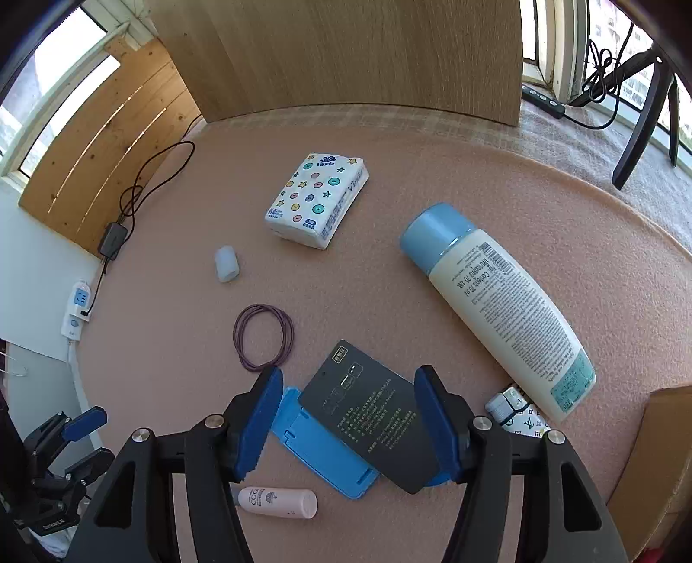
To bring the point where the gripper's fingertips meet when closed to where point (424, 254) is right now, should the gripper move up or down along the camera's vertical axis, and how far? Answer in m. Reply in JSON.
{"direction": "up", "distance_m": 0.062}

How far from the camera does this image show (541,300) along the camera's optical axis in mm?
113

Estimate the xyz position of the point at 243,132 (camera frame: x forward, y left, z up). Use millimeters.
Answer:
(325, 158, 254)

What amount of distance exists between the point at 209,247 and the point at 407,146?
0.713ft

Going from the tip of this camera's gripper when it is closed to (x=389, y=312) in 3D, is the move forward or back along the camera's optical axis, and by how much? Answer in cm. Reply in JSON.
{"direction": "forward", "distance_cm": 3.5}

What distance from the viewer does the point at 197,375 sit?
0.20m

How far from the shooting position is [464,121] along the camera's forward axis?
199 millimetres

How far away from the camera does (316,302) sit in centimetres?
18.3

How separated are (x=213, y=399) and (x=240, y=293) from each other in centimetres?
9.1

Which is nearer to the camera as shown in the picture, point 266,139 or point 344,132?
point 344,132

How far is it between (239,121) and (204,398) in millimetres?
419

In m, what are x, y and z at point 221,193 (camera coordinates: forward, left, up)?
(0.276, 0.151, 0.127)

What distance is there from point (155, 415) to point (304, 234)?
0.24 m

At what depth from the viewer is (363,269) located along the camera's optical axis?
179 millimetres

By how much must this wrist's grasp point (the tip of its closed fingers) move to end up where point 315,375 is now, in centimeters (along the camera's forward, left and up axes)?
(3.4, 2.2, -1.1)

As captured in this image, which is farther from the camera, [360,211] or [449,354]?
[360,211]

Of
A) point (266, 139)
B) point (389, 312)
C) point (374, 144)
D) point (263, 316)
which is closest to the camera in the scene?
point (389, 312)

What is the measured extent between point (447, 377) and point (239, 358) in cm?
14.8

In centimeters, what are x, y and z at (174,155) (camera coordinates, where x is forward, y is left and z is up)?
(40.9, 36.0, 30.1)

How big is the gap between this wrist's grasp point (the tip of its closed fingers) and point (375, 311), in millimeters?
51

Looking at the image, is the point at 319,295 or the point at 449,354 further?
the point at 319,295

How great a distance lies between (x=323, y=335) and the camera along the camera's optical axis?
0.17 m

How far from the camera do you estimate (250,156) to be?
28.5 cm

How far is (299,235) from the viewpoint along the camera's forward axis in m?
0.19

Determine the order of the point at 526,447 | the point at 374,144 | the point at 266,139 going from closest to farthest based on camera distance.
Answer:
1. the point at 526,447
2. the point at 374,144
3. the point at 266,139

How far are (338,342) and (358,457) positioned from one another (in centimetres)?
7.3

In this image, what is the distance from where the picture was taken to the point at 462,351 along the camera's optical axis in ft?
0.47
